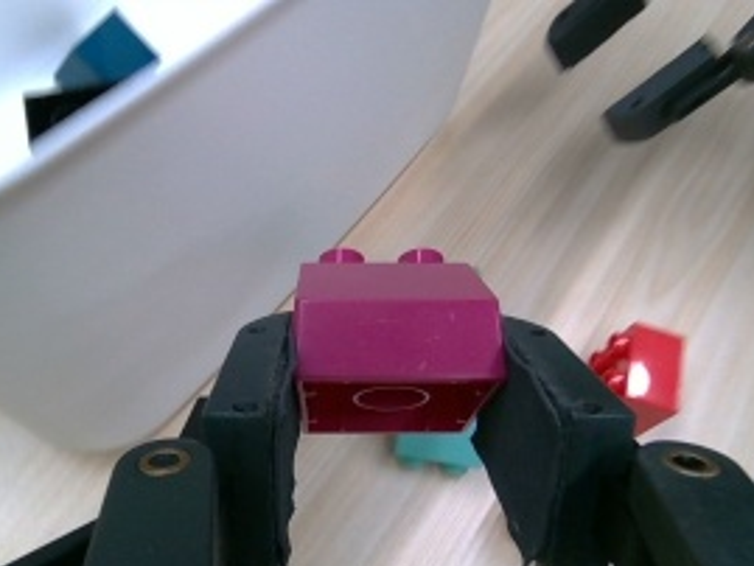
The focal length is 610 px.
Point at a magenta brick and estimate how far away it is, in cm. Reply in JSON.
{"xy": [393, 348], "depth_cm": 9.2}
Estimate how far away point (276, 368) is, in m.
0.085
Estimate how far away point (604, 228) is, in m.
0.282
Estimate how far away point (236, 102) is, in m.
0.125
